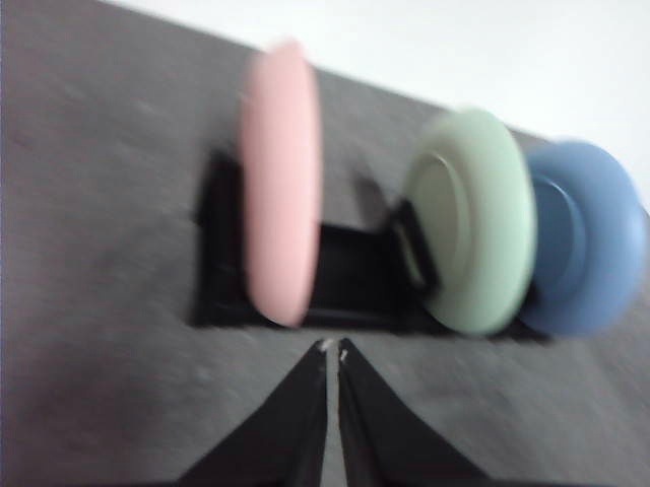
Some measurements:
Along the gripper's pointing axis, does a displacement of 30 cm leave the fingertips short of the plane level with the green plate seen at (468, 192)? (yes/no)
No.
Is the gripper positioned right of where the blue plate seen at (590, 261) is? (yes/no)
No.
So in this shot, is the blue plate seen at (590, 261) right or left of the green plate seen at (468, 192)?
Right.
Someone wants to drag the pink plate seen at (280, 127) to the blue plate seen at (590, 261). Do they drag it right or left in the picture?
Right.
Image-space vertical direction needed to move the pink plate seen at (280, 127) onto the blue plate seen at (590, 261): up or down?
Down.
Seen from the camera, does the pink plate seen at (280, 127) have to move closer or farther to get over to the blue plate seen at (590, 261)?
Farther.
